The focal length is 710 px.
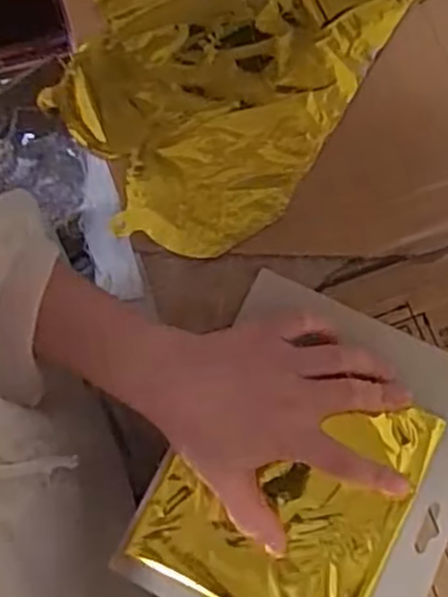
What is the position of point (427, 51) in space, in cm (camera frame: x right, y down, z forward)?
(14.5, -17.6, 48.1)

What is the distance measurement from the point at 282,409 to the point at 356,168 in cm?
16.9

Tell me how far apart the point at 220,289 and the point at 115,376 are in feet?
0.299

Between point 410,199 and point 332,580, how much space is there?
0.764 ft

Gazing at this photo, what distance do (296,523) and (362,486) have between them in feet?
0.138

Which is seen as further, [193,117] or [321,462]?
[193,117]

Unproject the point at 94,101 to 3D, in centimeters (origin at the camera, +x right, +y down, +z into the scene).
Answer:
(-9.0, -13.7, 49.1)

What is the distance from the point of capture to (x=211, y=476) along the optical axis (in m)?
0.410

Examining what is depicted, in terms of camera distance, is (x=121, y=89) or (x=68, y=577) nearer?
(x=68, y=577)

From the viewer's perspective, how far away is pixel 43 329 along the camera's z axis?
412 mm

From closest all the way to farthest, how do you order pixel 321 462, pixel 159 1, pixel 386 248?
pixel 321 462 → pixel 386 248 → pixel 159 1

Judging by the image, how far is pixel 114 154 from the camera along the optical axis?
482 mm

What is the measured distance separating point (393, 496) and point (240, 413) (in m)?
0.098

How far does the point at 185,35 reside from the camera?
19.87 inches

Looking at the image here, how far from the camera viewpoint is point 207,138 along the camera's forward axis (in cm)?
47.8

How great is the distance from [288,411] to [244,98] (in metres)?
0.218

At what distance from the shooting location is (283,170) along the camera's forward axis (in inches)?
18.41

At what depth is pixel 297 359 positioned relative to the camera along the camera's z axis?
407mm

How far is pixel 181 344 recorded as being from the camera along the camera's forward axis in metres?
0.408

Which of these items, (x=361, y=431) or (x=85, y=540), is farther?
(x=85, y=540)

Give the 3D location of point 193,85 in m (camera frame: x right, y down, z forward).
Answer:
(-0.022, -0.150, 0.491)

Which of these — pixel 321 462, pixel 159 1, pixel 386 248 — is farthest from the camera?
pixel 159 1

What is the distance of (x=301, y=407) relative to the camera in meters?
0.405
